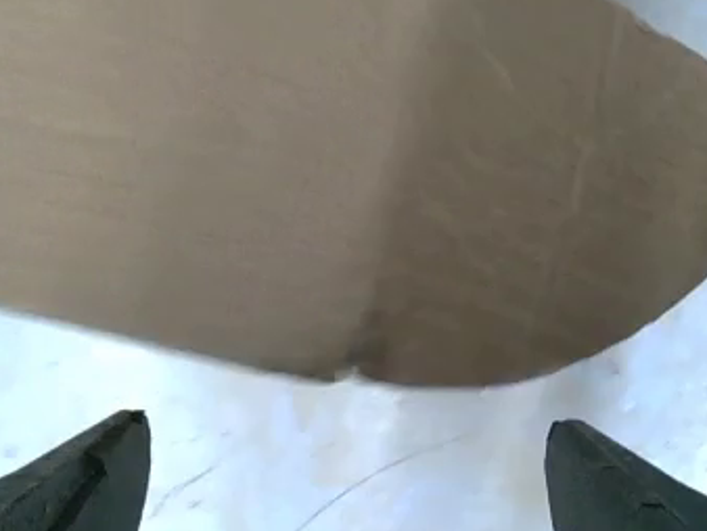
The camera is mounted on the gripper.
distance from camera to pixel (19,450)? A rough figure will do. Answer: 290 mm
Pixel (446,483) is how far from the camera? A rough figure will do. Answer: 248 mm
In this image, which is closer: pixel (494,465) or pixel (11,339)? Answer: pixel (494,465)
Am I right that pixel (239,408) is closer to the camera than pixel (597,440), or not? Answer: no
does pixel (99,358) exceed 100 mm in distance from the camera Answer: yes
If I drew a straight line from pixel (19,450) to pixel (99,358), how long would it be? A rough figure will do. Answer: 49 mm
